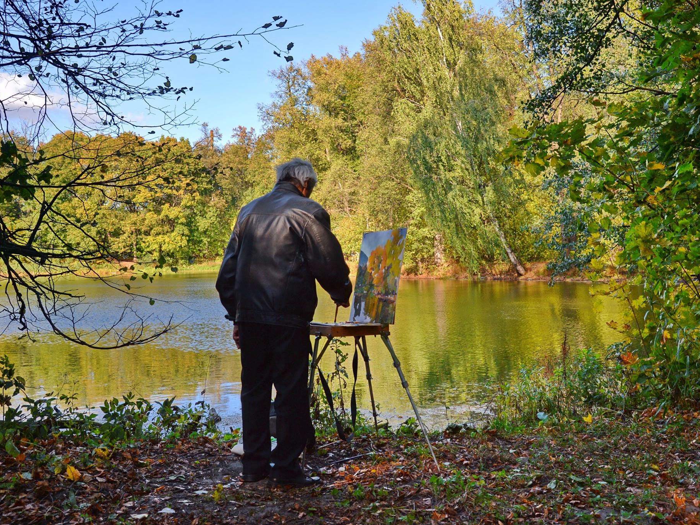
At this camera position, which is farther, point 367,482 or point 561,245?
point 561,245

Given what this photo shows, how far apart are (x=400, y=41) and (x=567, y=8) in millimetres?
16796

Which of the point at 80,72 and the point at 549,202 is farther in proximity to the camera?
the point at 549,202

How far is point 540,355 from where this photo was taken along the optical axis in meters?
9.73

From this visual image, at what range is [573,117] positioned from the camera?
21.4 meters

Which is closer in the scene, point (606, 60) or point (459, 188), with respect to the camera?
point (606, 60)

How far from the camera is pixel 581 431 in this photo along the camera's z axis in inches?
159

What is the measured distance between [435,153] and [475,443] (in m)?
19.1

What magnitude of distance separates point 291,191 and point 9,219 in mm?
2004

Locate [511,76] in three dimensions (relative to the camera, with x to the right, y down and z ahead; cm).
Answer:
(561, -646, 2193)

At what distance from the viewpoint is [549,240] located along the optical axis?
13516 millimetres

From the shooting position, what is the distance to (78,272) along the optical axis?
379 cm

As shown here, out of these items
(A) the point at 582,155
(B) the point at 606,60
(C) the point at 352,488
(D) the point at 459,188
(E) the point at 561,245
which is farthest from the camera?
(D) the point at 459,188

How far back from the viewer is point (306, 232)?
3.07 m

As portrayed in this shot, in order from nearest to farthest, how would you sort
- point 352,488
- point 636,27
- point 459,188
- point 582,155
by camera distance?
point 352,488 < point 582,155 < point 636,27 < point 459,188

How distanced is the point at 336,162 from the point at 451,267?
301 inches

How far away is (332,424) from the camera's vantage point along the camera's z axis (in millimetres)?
4835

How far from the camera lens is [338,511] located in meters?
2.85

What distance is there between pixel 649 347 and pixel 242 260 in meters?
3.43

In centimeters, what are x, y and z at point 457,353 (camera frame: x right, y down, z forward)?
(180, 151, 1050)

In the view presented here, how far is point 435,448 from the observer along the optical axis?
3.85 m

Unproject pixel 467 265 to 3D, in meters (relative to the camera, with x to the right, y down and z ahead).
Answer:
(4.59, 0.11, 24.72)

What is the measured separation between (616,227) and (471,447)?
12.9ft
